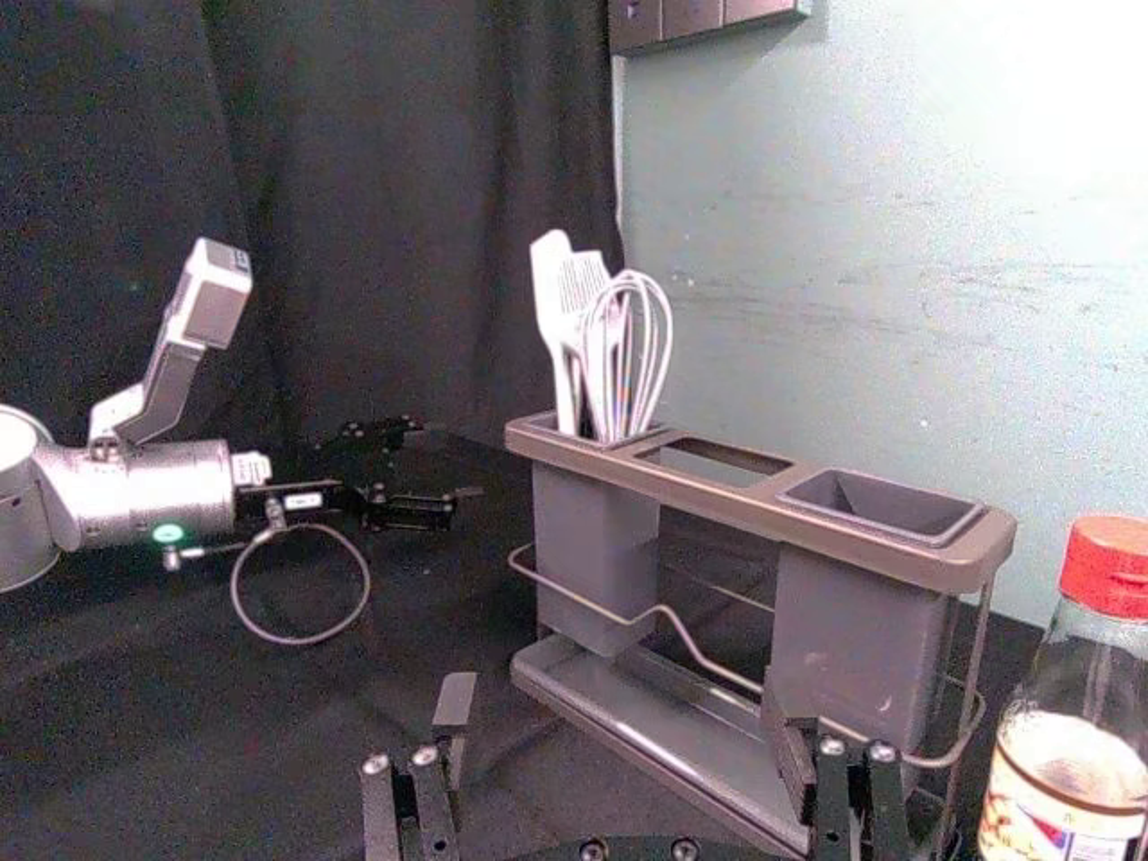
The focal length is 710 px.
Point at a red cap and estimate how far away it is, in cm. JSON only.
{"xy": [1105, 556], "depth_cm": 21.5}
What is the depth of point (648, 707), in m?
0.397
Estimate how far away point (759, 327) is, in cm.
89.1
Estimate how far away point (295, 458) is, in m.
0.456
